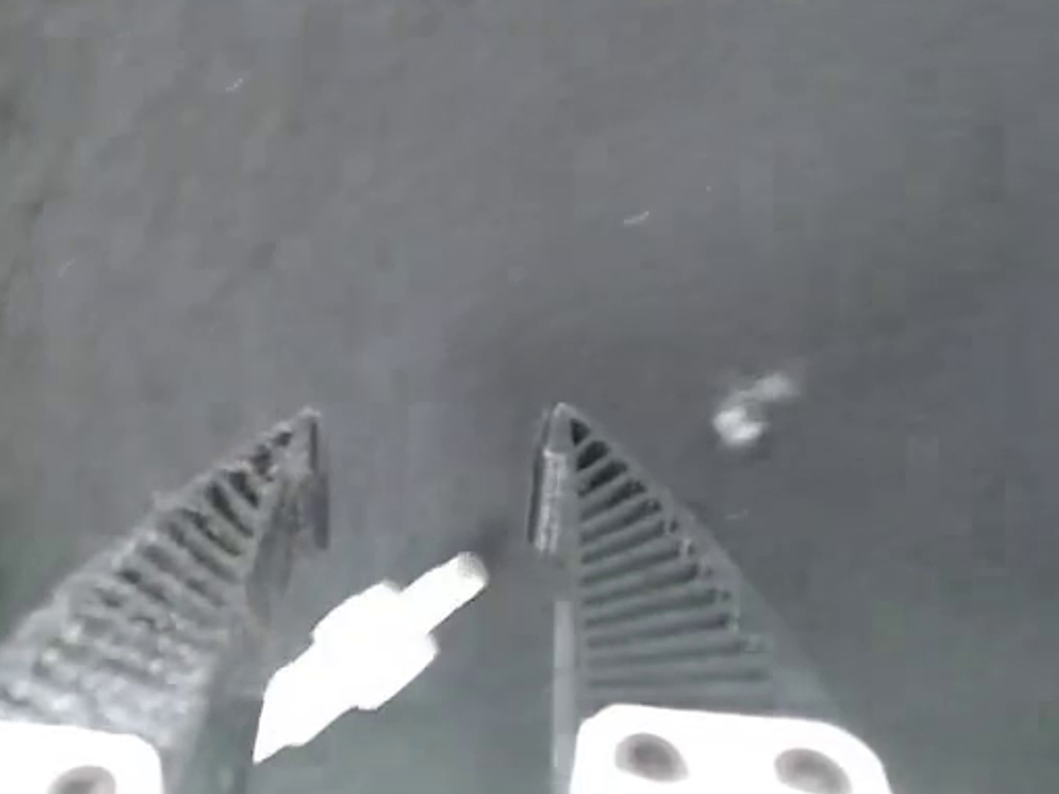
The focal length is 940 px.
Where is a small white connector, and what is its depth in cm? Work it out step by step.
Position in the image: (369, 643)
Edges: (330, 614), (394, 695)
Apparent span = √((394 − 330)² + (695 − 614)²) = 103 px
True span ≈ 1.7 cm
Distance = focal length × true span ÷ apparent span = 940 × 1.7 ÷ 103 = 15.5 cm
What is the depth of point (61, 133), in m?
0.16
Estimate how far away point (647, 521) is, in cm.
10.6
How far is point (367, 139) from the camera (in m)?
0.16
